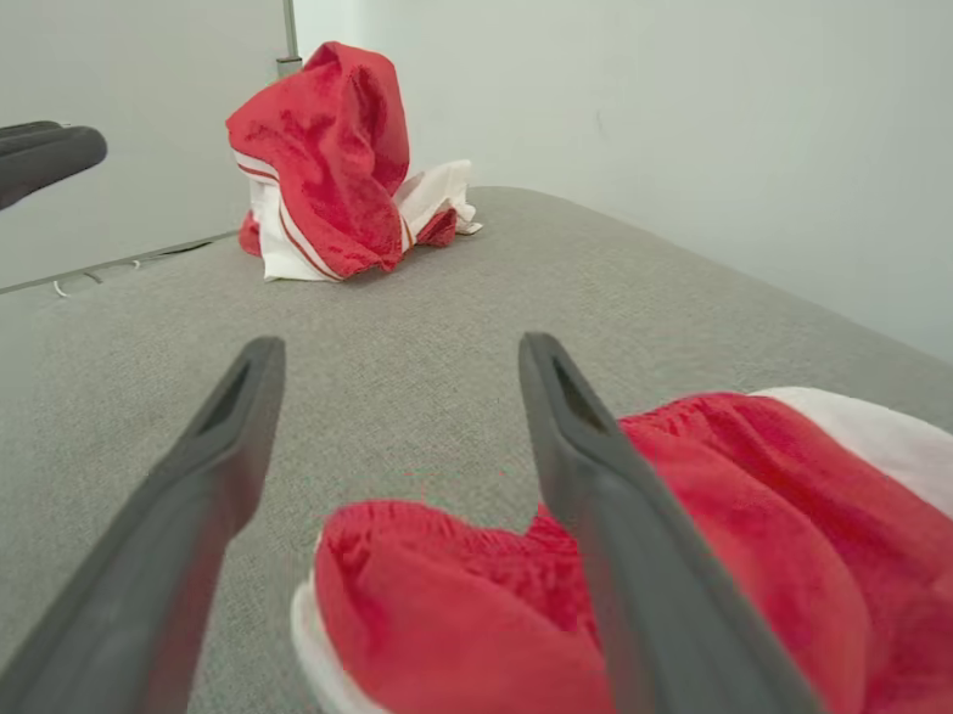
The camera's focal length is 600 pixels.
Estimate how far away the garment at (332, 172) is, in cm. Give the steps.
True size: about 14.9 cm
Endpoints: (269, 86), (397, 262)
Size in the image = sqrt((397 - 269)^2 + (262 - 86)^2) = 218 px
Distance from the camera = focal length * true size / size in the image = 600 * 14.9 / 218 = 41.0 cm
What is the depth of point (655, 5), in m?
0.60
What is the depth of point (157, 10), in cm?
90.5
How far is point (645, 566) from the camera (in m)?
0.07
